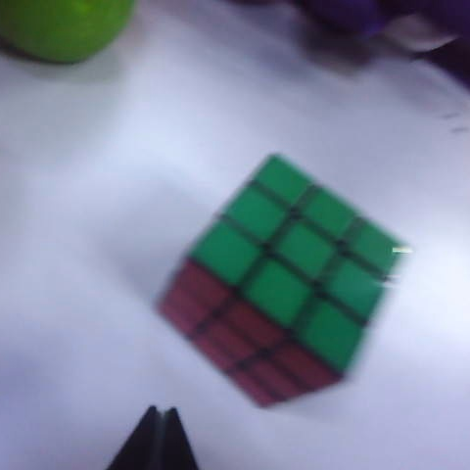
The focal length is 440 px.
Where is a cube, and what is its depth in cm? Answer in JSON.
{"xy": [273, 294], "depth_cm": 13.1}
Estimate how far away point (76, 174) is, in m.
0.197
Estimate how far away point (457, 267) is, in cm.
23.3
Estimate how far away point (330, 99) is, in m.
0.272
